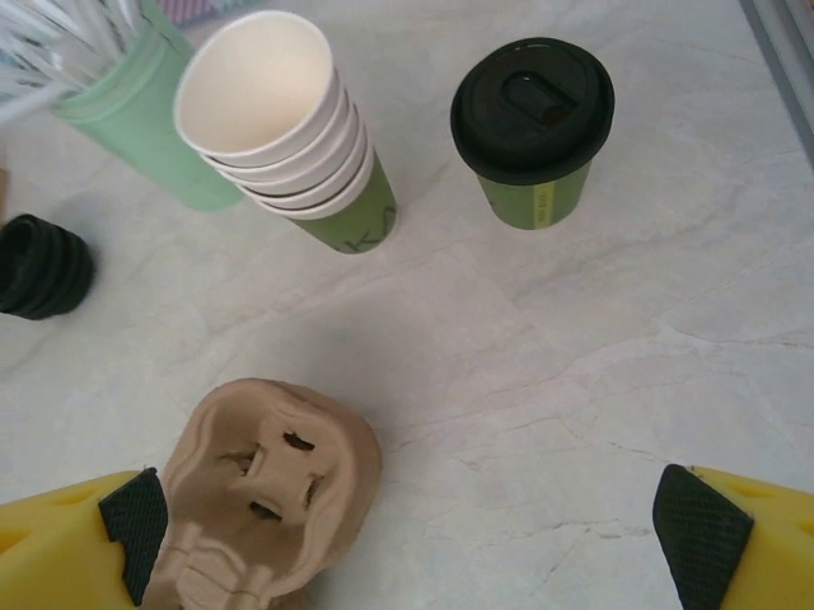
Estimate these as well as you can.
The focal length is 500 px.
Q: Where would you grab the pulp cup carrier, its right or left side, to pull it in toward the middle of the image?
A: right
Q: Relative to the pulp cup carrier, is steering to the right a move away from or toward it?
A: away from
Q: Which side should I shove the takeout coffee from, left or right, so it slides out of the frame across the more distant side edge?
A: right
